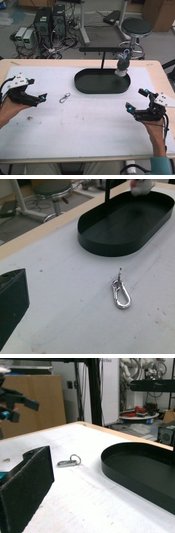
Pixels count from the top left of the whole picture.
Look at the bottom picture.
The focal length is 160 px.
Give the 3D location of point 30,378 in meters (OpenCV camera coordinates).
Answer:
(-0.635, -0.771, 1.911)

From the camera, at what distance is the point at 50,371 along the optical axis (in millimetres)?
2195

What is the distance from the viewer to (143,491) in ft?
0.878

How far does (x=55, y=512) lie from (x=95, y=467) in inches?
5.84

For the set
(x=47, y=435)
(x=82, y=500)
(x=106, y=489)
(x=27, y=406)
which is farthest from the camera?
(x=47, y=435)

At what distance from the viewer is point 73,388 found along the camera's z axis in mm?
2363

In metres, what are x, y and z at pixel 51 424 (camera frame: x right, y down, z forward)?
(-0.467, -0.276, 2.191)

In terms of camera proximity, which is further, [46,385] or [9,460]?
[46,385]

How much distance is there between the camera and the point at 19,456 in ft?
1.609

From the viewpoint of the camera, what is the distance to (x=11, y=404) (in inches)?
17.50

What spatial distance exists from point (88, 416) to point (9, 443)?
164.6 cm

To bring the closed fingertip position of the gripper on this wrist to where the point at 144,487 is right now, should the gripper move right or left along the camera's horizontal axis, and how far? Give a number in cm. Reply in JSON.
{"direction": "right", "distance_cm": 7.2}

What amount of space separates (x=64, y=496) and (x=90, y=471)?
9.1 centimetres

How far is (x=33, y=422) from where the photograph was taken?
6.802ft

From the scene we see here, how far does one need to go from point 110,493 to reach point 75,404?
227.6cm

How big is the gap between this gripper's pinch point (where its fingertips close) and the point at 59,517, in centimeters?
19.6

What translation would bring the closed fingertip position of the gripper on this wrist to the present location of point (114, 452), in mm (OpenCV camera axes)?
(48, 13, 320)

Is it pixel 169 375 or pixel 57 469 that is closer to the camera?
pixel 57 469

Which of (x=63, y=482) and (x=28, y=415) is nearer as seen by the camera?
(x=63, y=482)

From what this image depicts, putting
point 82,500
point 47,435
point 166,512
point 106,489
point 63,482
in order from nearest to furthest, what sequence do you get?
point 166,512, point 82,500, point 106,489, point 63,482, point 47,435

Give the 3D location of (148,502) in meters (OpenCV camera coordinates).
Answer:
(0.104, 0.099, 0.260)

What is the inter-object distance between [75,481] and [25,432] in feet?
6.161

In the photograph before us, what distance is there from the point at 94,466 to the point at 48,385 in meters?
1.891

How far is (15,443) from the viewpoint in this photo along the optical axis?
1.924 ft

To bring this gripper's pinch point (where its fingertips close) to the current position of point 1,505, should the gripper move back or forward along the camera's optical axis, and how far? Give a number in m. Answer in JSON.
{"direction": "back", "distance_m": 0.052}

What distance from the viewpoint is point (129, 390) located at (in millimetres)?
3169

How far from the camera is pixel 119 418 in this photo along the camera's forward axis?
3036 millimetres
